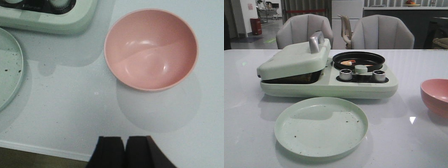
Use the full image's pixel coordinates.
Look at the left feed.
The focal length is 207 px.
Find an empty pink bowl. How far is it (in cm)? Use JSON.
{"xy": [152, 48], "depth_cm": 35.0}
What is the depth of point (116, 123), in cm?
32.5
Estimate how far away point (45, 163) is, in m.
1.08
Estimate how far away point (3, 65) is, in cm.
36.4
